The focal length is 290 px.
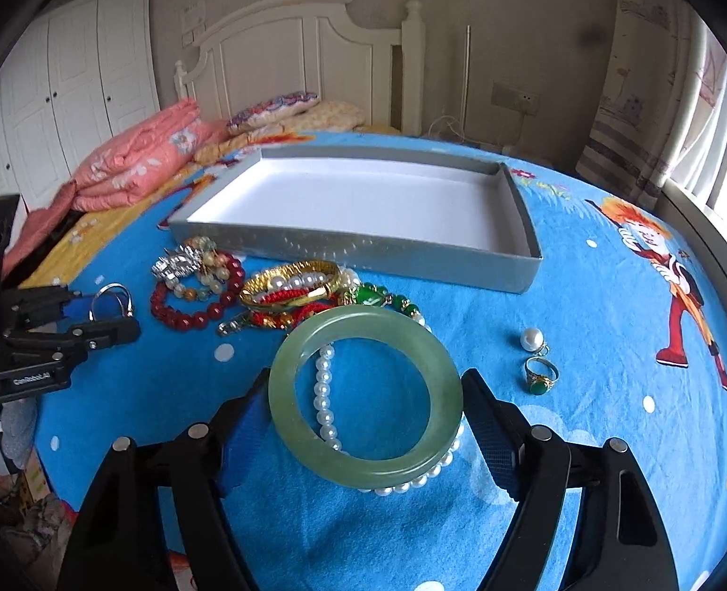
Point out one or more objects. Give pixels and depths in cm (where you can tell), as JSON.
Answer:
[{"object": "jade bangle", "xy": [366, 396]}, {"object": "pearl strand", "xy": [325, 403]}, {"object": "bed", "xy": [578, 295], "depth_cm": 17.5}, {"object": "tray", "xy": [357, 252], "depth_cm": 18.4}]

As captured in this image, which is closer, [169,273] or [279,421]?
[279,421]

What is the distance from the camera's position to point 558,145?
0.799 metres

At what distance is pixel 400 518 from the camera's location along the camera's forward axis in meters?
0.094

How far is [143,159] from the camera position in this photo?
0.736m

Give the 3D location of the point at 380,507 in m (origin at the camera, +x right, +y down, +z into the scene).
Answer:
(0.007, 0.088, 0.098)

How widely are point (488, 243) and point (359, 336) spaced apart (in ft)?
0.451

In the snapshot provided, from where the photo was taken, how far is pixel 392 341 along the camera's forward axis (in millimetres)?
134

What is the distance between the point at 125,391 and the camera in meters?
0.133

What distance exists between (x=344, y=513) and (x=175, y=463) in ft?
0.250

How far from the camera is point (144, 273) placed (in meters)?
0.213

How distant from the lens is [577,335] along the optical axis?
15.1 centimetres

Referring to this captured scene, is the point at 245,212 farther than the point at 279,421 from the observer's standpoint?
Yes

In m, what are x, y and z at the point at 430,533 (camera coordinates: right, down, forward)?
(0.027, 0.097, 0.087)

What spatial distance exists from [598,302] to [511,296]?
0.082 meters

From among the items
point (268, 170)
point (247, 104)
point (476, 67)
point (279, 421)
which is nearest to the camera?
point (279, 421)

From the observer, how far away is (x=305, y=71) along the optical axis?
0.981m

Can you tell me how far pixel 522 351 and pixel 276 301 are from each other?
140 mm
